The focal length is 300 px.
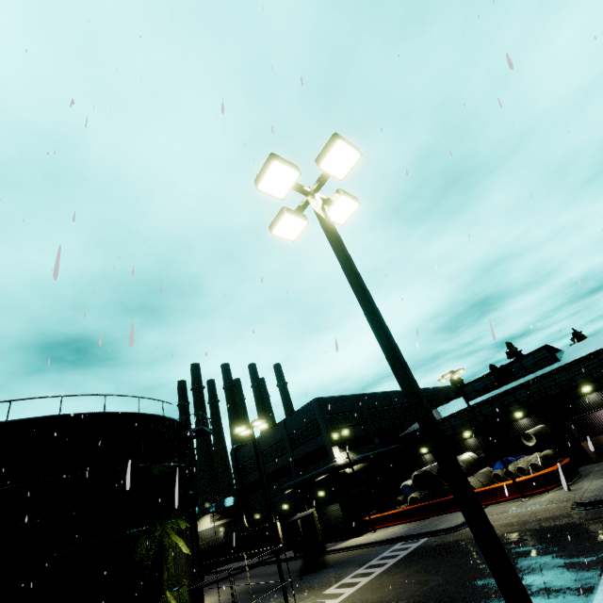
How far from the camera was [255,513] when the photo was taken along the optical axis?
4678cm

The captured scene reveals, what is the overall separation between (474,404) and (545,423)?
634 centimetres

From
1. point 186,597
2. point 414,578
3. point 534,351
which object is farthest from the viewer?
point 534,351

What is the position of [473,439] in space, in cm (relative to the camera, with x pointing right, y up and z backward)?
(1912, -1535, -3353)

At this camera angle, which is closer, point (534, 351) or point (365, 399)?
point (534, 351)

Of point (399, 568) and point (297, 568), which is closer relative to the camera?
point (399, 568)

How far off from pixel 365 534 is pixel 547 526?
21.1 meters

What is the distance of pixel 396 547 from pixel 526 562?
12.6 meters

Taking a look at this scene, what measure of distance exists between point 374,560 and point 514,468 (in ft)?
48.0

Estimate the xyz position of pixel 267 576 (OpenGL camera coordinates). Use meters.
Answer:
(-3.37, -26.94, -29.58)

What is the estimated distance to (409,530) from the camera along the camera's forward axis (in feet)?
82.7

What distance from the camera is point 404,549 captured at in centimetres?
2138

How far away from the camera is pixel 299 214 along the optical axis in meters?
6.69

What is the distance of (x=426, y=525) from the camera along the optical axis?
985 inches

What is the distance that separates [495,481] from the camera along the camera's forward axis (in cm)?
2673

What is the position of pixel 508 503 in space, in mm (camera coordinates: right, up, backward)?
(15809, -15449, -23047)

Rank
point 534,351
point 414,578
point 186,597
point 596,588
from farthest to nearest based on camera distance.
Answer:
point 534,351
point 186,597
point 414,578
point 596,588

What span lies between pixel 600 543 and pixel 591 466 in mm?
18072

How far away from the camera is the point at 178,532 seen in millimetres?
17969

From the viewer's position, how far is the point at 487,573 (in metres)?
13.2

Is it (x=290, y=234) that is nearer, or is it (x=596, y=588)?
(x=290, y=234)

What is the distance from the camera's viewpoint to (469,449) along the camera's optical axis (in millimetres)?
33656

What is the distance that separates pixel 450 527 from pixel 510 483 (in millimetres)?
6108
